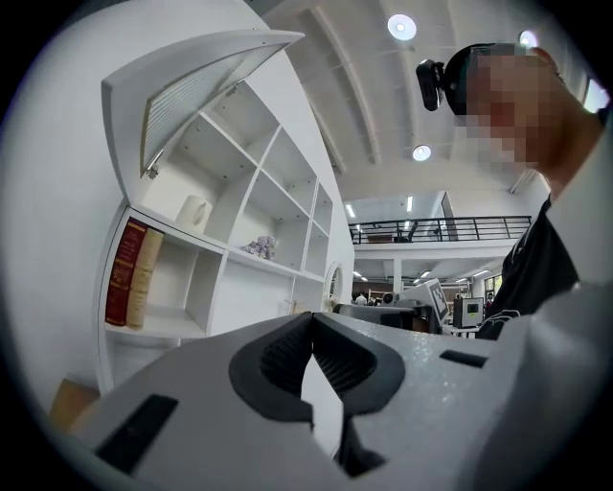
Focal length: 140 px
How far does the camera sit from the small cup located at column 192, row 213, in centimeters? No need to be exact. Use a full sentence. From where the picture was taken, the small cup located at column 192, row 213 is about 31 cm away.
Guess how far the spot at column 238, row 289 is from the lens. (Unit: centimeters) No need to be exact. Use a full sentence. The spot at column 238, row 289 has a depth from the camera of 65 cm.
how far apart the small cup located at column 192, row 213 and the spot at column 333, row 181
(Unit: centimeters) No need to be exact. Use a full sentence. The small cup located at column 192, row 213 and the spot at column 333, row 181 are 189 cm apart.
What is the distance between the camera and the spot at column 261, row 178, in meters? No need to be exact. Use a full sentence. The depth of the spot at column 261, row 178 is 0.54 m.
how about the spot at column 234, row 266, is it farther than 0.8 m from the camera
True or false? false
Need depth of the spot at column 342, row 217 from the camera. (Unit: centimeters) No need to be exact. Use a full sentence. Along the camera's viewing axis, the spot at column 342, row 217 is 212 cm out.
